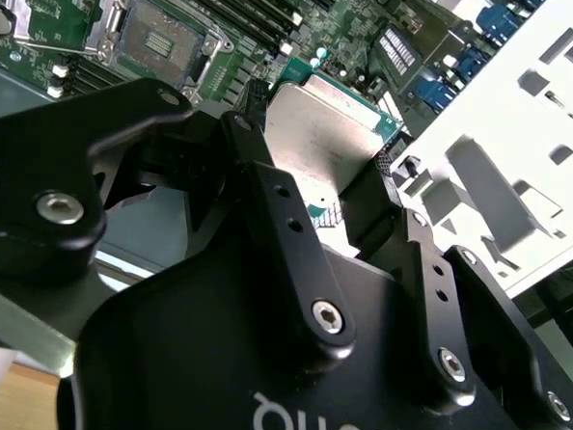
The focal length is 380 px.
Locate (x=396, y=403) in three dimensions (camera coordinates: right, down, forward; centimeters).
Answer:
(2.1, 3.6, 7.1)

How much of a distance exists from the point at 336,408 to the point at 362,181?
0.10 m

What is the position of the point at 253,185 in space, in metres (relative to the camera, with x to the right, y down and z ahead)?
(-0.008, -0.007, 0.088)

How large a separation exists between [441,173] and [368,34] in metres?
0.16

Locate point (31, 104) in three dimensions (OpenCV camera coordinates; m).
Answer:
(-0.221, -0.096, 0.327)

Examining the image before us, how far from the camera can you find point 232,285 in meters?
0.07

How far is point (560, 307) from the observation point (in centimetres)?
150.1

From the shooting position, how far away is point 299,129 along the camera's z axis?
145 mm

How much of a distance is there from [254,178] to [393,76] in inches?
7.21

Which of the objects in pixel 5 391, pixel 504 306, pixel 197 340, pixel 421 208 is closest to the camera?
pixel 197 340

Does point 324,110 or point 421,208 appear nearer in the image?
point 324,110

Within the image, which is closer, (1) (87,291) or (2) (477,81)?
(1) (87,291)

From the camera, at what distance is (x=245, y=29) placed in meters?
0.30

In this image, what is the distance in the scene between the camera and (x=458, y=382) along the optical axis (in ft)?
0.24

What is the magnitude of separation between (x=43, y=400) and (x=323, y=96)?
46.43 inches

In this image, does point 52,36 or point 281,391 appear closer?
point 281,391

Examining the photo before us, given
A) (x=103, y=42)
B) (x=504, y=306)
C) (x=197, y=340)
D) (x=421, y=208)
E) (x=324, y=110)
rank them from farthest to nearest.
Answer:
1. (x=421, y=208)
2. (x=103, y=42)
3. (x=324, y=110)
4. (x=504, y=306)
5. (x=197, y=340)

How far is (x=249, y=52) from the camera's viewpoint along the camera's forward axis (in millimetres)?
311

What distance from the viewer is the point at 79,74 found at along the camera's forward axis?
321 mm

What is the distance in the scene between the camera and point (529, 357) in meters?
0.10

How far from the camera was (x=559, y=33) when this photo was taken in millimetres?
160

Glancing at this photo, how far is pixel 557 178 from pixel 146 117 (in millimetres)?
432

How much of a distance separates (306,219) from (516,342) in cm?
6.7
